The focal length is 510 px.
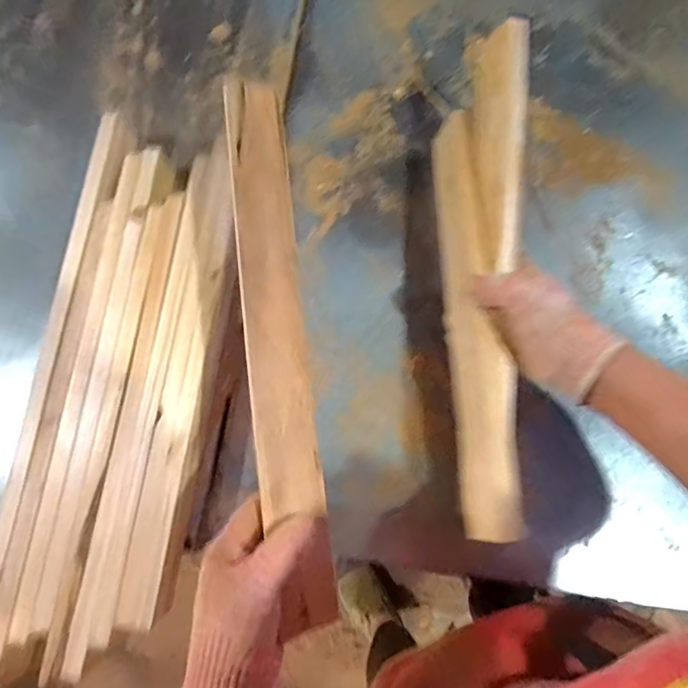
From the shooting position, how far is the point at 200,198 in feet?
1.818

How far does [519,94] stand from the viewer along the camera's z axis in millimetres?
483

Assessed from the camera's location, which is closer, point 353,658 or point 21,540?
point 21,540

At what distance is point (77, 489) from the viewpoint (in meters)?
0.504

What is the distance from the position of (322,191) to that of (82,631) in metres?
0.510

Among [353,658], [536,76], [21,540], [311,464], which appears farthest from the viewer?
[353,658]

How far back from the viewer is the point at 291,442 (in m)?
0.398

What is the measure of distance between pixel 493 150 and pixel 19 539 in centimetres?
59.3

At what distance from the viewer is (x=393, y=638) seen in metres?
1.046

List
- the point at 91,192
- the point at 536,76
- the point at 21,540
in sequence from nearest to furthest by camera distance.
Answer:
the point at 21,540 → the point at 91,192 → the point at 536,76

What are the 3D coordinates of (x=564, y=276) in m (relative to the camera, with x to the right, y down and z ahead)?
(0.258, -0.079, 0.596)

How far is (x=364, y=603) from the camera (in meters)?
1.159

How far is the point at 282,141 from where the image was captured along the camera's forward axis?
46.2cm

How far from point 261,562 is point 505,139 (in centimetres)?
42.7

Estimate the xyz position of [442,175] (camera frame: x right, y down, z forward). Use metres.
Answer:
(0.106, -0.182, 0.552)

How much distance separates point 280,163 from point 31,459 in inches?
15.03

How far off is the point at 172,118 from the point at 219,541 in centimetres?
51.6

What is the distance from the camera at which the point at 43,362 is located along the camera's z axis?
53.3cm

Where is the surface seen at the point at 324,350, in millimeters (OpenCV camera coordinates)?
(-22, 7, 565)

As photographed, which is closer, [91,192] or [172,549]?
[172,549]

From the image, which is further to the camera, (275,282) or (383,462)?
(383,462)

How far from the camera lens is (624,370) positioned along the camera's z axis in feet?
1.274

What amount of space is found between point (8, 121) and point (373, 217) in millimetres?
474
